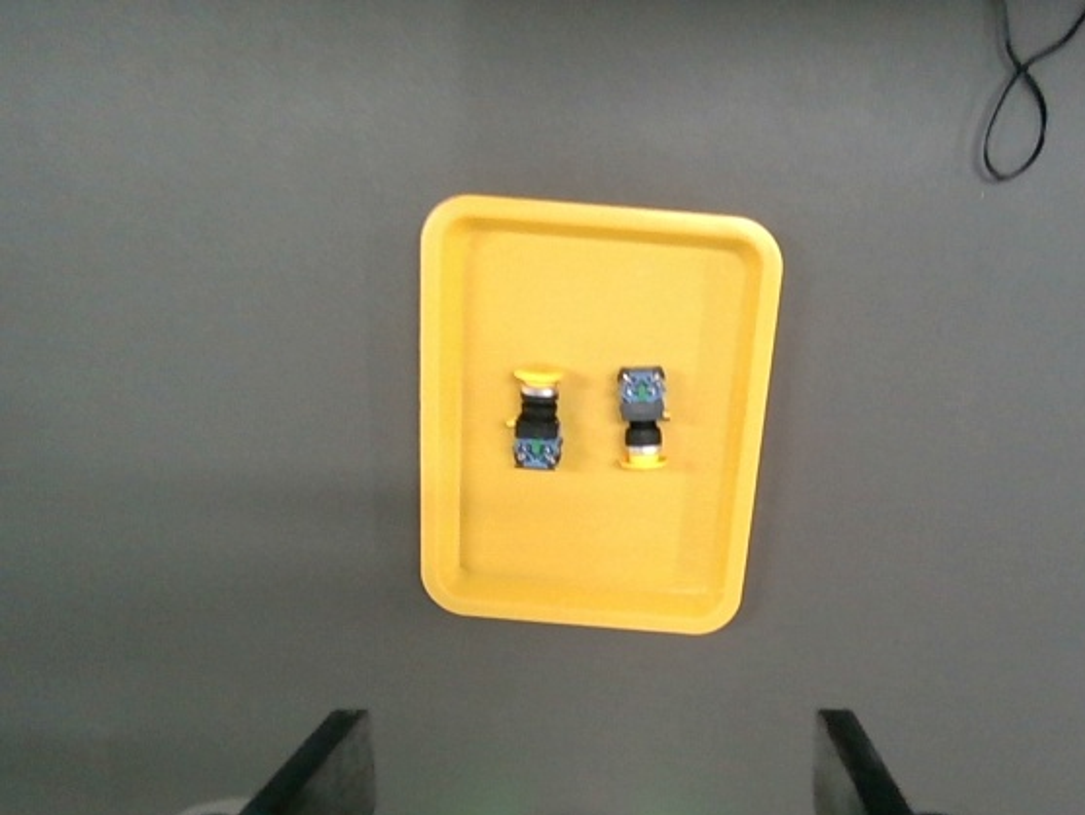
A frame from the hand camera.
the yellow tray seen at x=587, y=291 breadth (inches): 10.4
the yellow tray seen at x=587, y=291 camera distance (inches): 23.1
